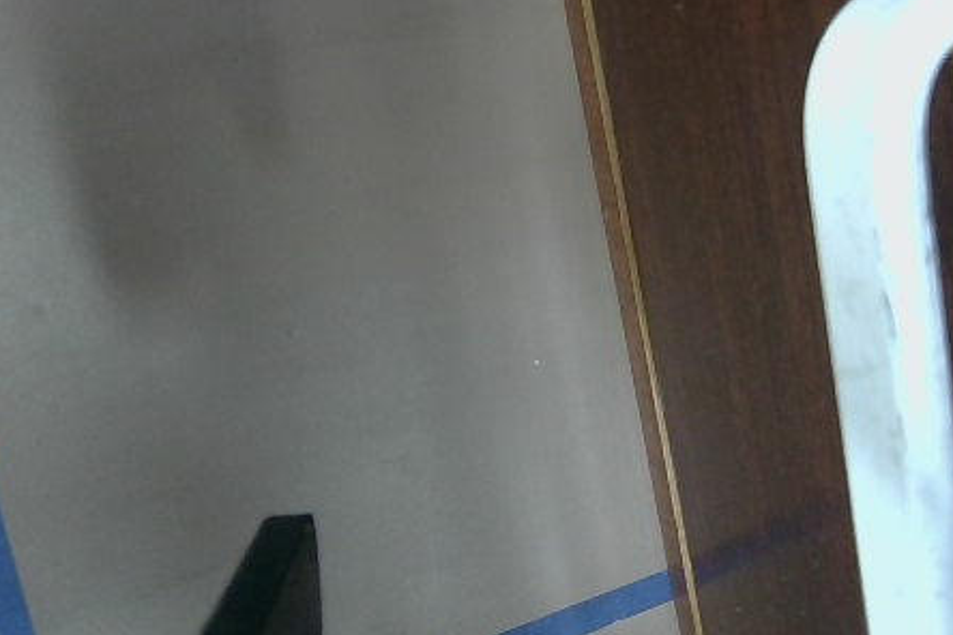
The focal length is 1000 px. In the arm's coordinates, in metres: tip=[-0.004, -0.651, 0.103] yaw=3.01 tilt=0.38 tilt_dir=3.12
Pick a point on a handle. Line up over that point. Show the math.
Handle: at (893, 299)
Going straight down, the gripper lands at: (436, 373)
Offset right in the picture ≈ 0.011 m
Offset up in the picture ≈ 0.046 m
Picture right, in the arm's axes = (cos(yaw), sin(yaw)) = (cos(3.01), sin(3.01)) = (-0.991, 0.131)
Picture up, in the arm's axes = (-sin(yaw), cos(yaw)) = (-0.131, -0.991)
Move = offset right * picture right + offset up * picture up = 0.011 * (-0.991, 0.131) + 0.046 * (-0.131, -0.991) = (-0.017, -0.044) m
Target = tip + move = (-0.004, -0.651) + (-0.017, -0.044) = (-0.021, -0.695) m
Distance to move = sqrt((-0.017)^2 + (-0.044)^2) = 0.047 m
Lined up before moving (within 0.02 m)? 0.047 >= 0.02, so no
